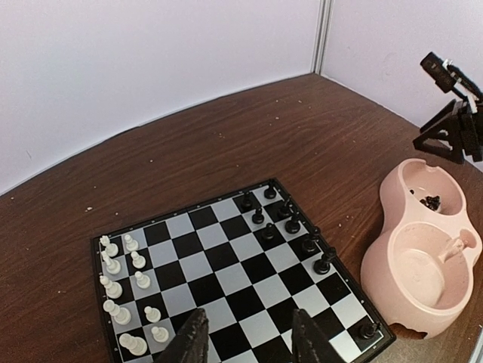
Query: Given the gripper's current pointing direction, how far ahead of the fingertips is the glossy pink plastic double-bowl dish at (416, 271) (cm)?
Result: approximately 14.7 centimeters
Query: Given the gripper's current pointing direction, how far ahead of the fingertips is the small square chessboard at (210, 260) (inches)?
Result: approximately 6.3 inches
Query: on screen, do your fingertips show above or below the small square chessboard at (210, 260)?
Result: below
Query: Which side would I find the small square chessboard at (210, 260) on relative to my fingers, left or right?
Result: left
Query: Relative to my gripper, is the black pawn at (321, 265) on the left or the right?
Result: right
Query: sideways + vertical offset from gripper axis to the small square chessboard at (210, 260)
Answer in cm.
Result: left: 4.7 centimeters, down: 10.5 centimeters
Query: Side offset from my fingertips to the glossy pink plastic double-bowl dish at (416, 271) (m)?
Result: right: 0.223 meters
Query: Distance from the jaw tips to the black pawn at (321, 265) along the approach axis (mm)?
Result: approximately 150 millimeters
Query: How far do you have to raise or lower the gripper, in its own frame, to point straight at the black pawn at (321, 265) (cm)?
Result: down: 10.3 centimeters
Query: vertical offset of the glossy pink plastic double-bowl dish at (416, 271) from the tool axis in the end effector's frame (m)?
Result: down: 0.129 meters
